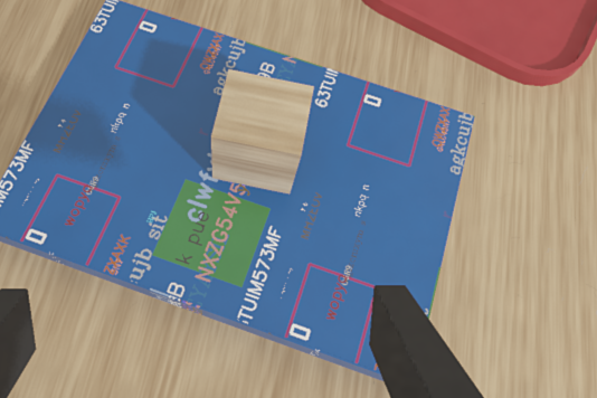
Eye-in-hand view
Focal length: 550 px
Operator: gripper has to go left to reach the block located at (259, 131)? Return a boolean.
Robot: false
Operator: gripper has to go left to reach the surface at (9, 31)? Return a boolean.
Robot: true
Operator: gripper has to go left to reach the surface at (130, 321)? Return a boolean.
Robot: true
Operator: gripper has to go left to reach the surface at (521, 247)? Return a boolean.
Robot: false
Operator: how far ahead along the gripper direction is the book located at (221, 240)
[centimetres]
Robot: about 12.3 centimetres
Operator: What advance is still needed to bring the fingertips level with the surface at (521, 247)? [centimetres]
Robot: about 14.3 centimetres
